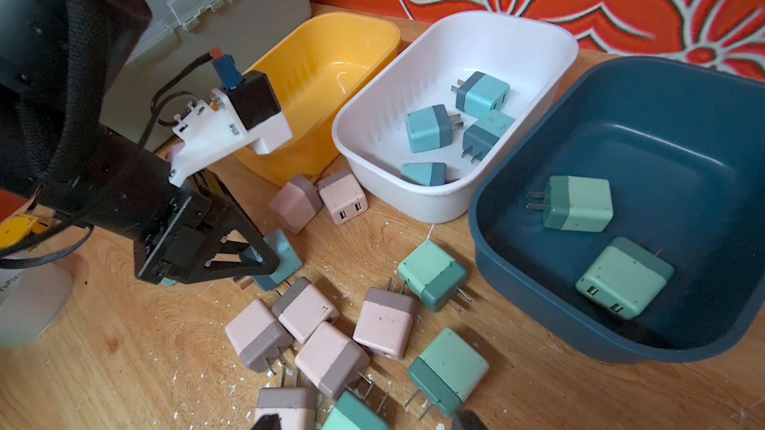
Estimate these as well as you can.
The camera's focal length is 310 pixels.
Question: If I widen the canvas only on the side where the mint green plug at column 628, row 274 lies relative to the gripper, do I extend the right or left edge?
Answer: right

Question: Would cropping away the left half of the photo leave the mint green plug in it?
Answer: yes

